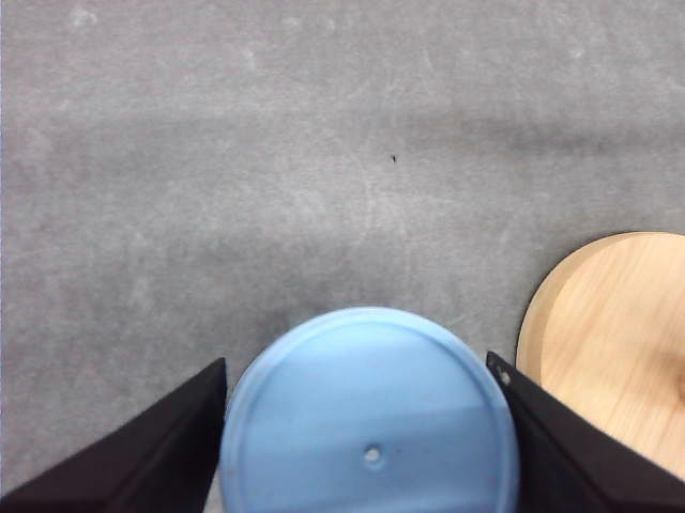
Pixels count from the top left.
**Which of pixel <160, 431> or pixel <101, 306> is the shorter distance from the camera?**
Pixel <160, 431>.

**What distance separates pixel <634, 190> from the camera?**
25 cm.

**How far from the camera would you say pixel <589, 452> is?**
8 cm.

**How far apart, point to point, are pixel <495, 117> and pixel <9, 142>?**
23 cm.

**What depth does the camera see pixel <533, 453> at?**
10 cm.

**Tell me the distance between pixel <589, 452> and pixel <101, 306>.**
19 cm.

